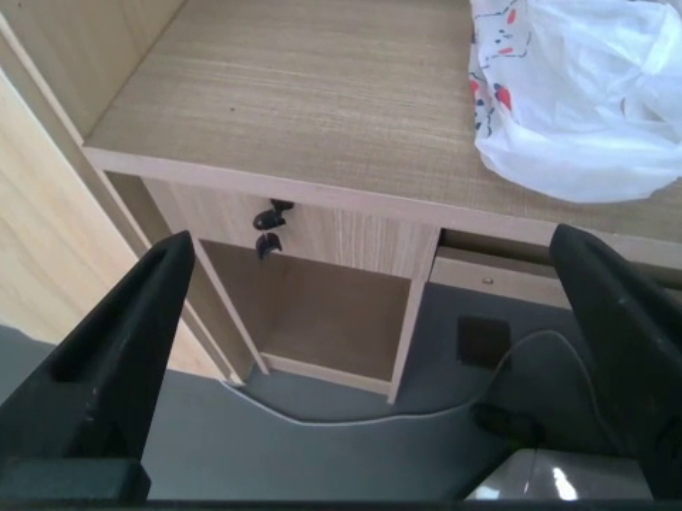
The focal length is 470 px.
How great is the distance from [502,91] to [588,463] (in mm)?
848

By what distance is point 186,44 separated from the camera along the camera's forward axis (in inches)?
19.08

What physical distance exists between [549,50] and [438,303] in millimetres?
862

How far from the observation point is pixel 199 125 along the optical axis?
1.379ft

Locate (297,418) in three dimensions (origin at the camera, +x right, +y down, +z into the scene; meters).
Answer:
(-0.095, 0.352, 0.987)

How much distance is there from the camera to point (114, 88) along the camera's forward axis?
443mm

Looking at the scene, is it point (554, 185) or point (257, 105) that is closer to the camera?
point (554, 185)

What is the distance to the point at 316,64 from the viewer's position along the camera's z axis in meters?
0.462

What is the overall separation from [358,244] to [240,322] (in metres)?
0.403

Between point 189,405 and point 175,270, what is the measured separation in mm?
997

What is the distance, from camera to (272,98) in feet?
1.433

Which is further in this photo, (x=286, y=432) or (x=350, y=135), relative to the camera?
(x=286, y=432)

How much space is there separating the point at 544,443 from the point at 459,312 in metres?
0.325

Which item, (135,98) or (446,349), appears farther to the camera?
(446,349)

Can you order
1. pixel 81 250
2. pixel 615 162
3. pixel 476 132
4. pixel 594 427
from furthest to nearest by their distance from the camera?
pixel 594 427, pixel 81 250, pixel 476 132, pixel 615 162

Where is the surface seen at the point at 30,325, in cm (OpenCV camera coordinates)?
(-63.0, 14.3, 90.4)

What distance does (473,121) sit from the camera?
1.362 ft

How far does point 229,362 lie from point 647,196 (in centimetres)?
75.8

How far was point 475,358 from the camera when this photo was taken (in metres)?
1.045

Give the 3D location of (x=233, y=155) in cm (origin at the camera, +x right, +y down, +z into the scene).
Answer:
(-9.4, -8.7, 39.9)

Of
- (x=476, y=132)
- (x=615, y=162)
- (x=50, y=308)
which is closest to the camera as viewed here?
(x=615, y=162)

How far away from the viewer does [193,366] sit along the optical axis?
0.908 metres

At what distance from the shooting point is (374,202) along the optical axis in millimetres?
383
